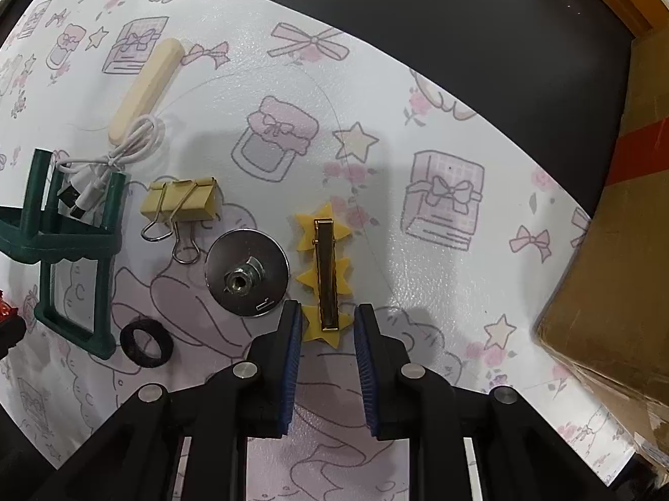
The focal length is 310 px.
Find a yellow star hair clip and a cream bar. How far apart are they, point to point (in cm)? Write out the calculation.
Yellow star hair clip: pixel (324, 274), depth: about 12.3 cm
Cream bar: pixel (147, 87), depth: about 12.7 cm
Offset in the image plane: about 12.7 cm
Depth offset = 12.7 - 12.3 = 0.4 cm
Total distance = sqrt(offset in the image plane^2 + depth offset^2) = sqrt(12.7^2 + 0.4^2) = 12.7 cm
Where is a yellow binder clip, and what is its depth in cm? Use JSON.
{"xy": [180, 206], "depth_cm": 11.9}
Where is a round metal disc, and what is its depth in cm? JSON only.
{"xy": [246, 274], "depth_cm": 12.3}
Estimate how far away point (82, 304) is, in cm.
13.0
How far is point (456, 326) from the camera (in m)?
0.13
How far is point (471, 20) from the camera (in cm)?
13.1
